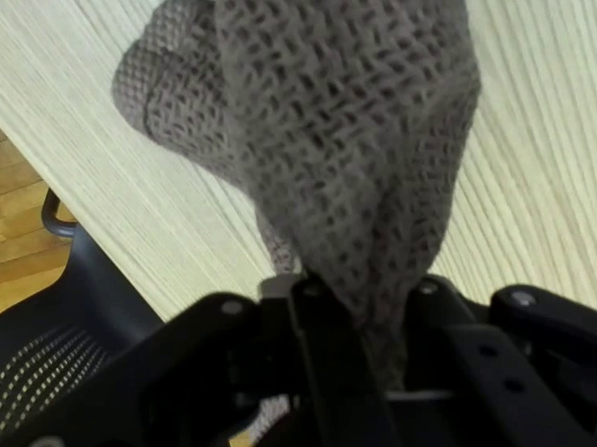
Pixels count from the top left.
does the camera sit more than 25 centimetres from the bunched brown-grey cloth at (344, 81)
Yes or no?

No

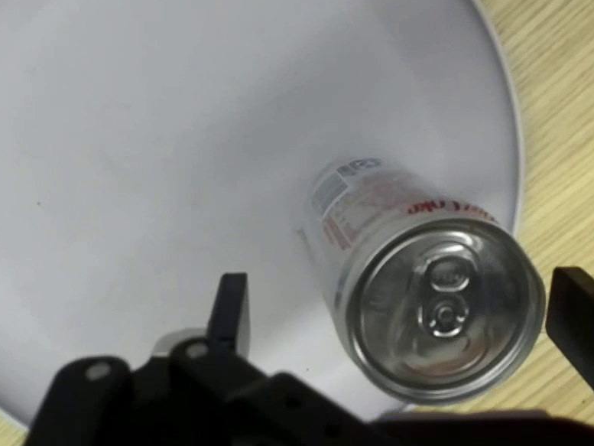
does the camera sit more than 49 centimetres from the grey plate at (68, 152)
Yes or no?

No

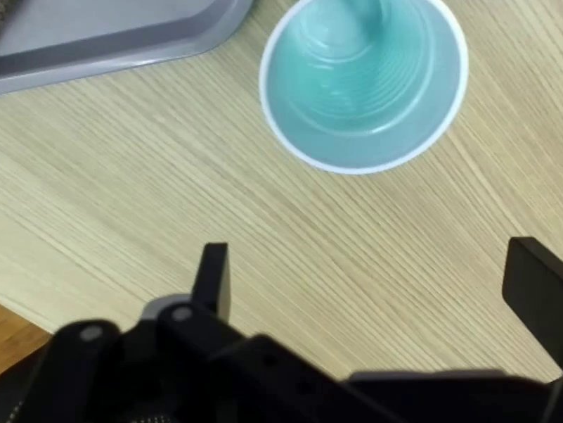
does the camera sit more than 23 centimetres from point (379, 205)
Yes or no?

Yes

